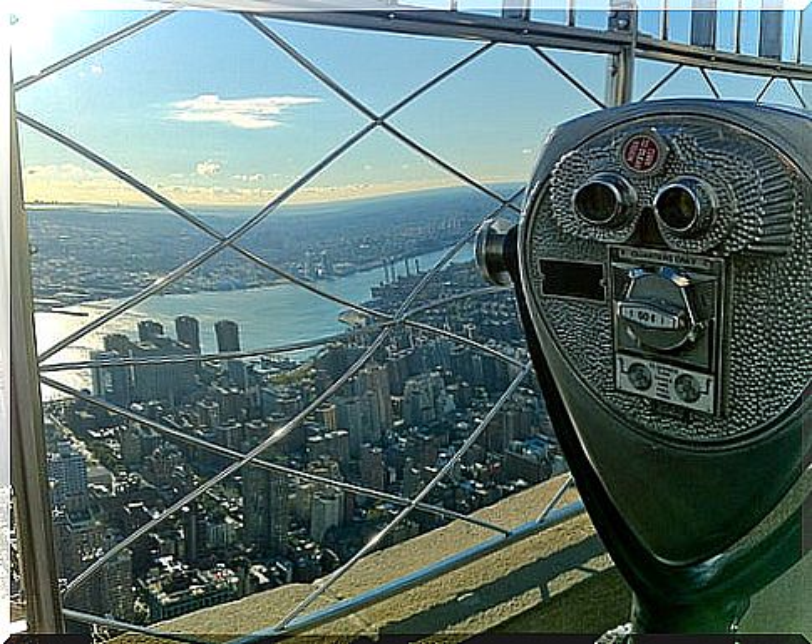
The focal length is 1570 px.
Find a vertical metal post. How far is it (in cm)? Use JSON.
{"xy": [30, 429], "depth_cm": 318.1}
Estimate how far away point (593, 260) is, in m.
2.99
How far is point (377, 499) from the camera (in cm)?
367.4
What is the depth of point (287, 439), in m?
3.54
